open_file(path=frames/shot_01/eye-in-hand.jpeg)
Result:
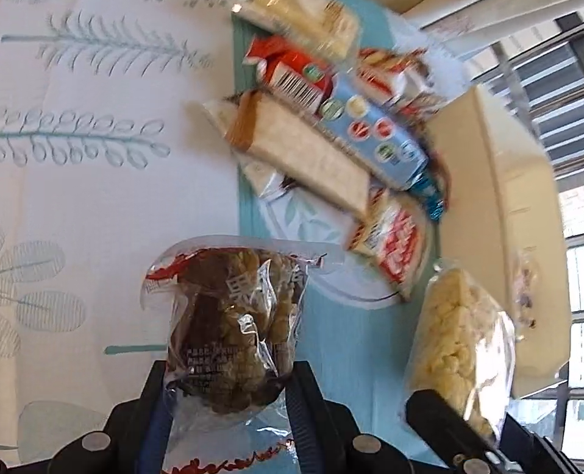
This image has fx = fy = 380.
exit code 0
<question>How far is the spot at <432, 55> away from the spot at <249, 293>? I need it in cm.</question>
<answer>54.0</answer>
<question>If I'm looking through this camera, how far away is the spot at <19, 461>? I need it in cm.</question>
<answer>13.5</answer>
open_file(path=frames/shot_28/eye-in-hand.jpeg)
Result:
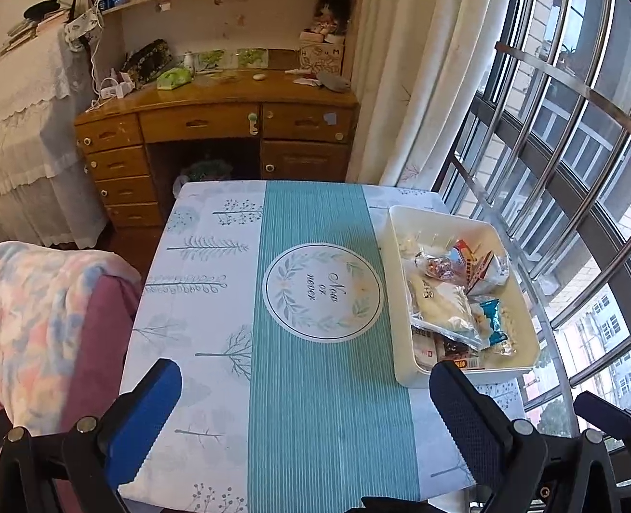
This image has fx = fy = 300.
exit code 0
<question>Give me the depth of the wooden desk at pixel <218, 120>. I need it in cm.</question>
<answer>97.6</answer>
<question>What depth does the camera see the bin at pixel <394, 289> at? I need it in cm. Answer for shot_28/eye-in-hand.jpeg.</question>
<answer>45.4</answer>
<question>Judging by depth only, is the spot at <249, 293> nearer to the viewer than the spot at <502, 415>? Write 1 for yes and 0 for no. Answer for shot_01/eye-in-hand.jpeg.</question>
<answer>1</answer>
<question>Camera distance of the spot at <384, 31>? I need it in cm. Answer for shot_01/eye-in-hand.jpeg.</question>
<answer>43.0</answer>
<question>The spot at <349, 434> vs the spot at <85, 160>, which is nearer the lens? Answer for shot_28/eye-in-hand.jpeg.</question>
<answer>spot at <349, 434></answer>
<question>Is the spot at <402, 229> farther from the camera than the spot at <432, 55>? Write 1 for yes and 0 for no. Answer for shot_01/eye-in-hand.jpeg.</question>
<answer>0</answer>
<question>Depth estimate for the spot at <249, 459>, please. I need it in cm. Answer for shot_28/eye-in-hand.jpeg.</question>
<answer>30.4</answer>
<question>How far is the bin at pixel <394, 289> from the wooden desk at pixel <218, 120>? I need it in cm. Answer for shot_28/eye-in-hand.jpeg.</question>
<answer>90.2</answer>
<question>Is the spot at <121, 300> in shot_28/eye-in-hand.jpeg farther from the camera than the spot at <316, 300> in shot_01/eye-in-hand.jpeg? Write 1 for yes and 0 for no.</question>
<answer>1</answer>
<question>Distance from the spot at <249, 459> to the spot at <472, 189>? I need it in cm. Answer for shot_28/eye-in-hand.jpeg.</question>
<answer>77.5</answer>
